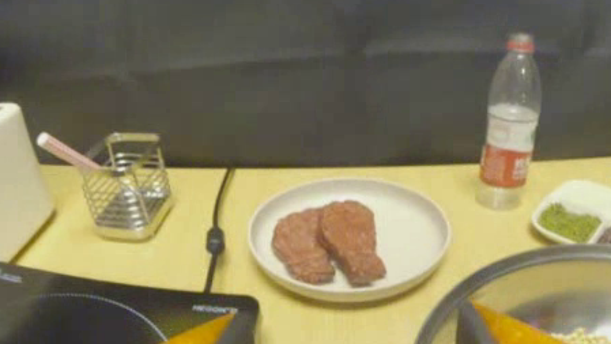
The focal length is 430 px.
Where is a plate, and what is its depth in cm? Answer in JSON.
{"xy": [414, 234], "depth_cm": 46.1}
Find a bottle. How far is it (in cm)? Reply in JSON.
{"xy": [516, 91], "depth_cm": 46.6}
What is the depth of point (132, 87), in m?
0.589
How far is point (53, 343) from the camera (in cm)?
23.4
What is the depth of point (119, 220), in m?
0.457
